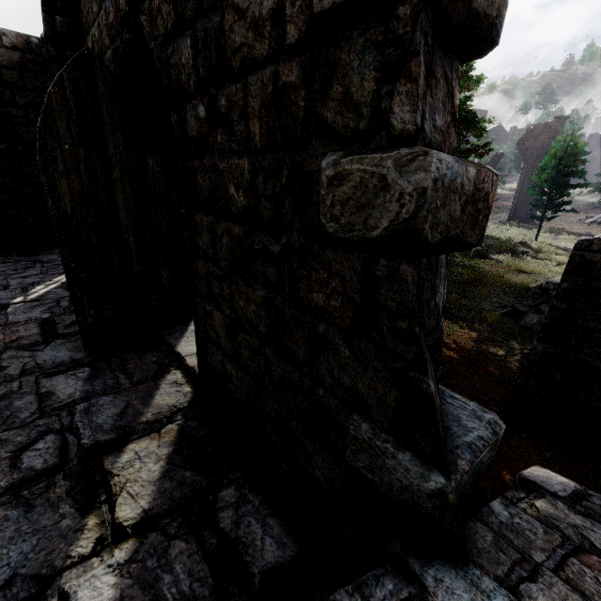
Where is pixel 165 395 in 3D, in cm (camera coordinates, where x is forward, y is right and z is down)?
(371, -166, 118)

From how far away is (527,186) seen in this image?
3170 centimetres

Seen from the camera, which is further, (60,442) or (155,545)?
(60,442)

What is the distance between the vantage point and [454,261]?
58.4 feet

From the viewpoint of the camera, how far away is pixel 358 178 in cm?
140

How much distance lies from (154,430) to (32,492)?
99cm

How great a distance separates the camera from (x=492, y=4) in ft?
4.43

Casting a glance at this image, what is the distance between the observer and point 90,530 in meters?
2.27

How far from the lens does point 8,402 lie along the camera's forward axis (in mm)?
3443

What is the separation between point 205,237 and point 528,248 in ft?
79.3

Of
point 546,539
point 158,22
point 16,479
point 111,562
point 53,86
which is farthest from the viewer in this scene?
point 53,86

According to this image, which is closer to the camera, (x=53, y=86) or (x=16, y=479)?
(x=16, y=479)

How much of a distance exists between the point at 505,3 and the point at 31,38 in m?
12.7

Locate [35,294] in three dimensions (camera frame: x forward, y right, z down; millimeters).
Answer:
(6305, -5566, -128)

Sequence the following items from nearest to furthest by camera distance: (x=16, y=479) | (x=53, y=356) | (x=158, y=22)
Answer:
(x=16, y=479)
(x=158, y=22)
(x=53, y=356)

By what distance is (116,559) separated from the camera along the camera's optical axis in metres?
2.10

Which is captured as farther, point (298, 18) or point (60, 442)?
point (60, 442)

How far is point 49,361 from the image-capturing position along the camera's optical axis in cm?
422

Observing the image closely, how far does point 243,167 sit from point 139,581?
2.91 m

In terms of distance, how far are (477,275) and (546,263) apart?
23.7 feet

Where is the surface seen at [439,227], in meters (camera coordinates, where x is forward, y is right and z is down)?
(1.36, 0.63, -0.33)

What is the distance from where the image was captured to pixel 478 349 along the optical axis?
28.5 ft

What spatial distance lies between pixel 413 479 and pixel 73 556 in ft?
7.91
